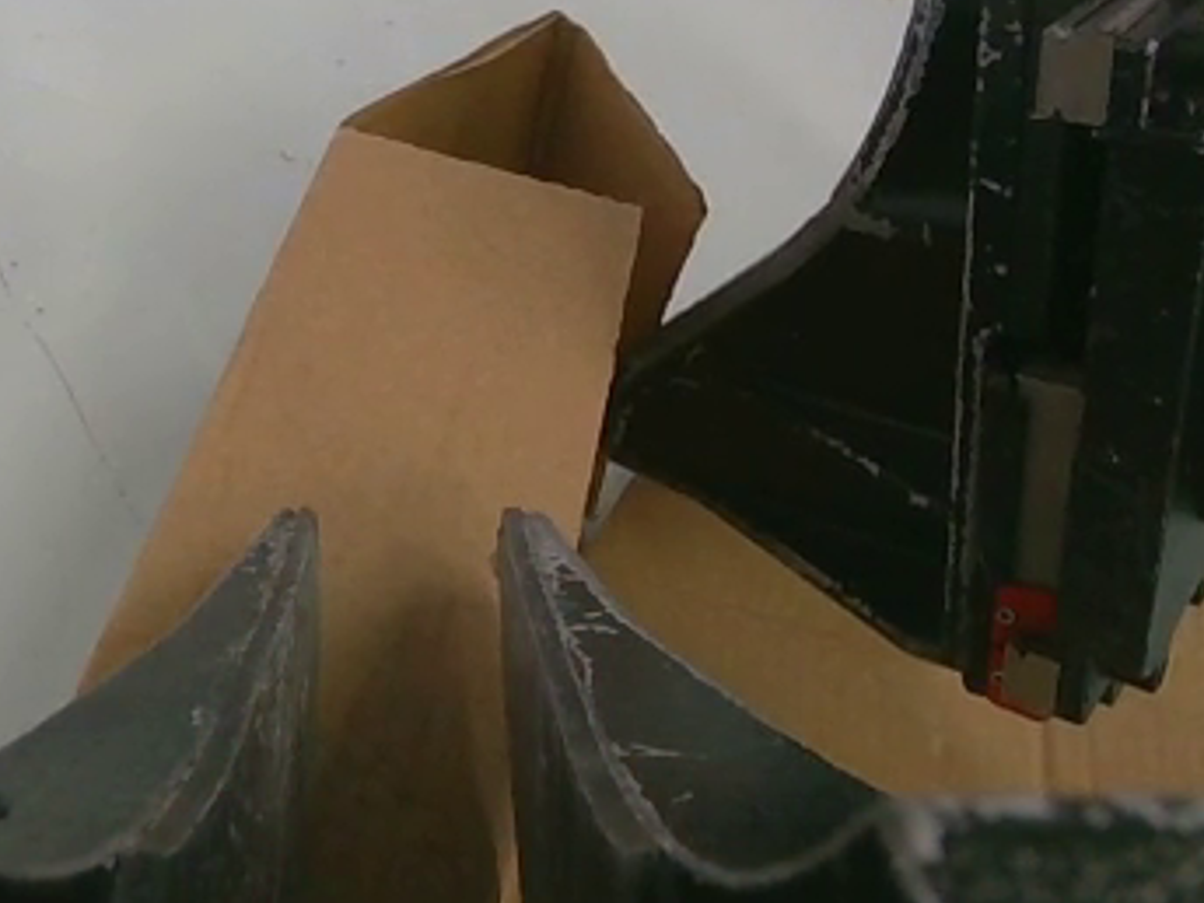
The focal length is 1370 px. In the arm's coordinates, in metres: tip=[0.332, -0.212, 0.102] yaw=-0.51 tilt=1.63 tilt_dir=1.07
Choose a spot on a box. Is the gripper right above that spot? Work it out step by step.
Box: pixel (495, 232)
Where the gripper would land: (396, 526)
Gap right in the picture ≈ 0.013 m
Gap up in the picture ≈ 0.050 m
Picture right, in the arm's axes = (cos(yaw), sin(yaw)) = (cos(-0.51), sin(-0.51)) = (0.873, -0.488)
Picture up, in the arm's axes = (-sin(yaw), cos(yaw)) = (0.488, 0.873)
Move = gap right × picture right + gap up × picture up = 0.013 × (0.873, -0.488) + 0.050 × (0.488, 0.873) = (0.036, 0.037) m
Target = tip + move = (0.332, -0.212) + (0.036, 0.037) = (0.368, -0.175) m
Distance to move = √(0.036² + 0.037²) = 0.052 m
Lined up (within 0.02 m)? 0.052 ≥ 0.02, so no
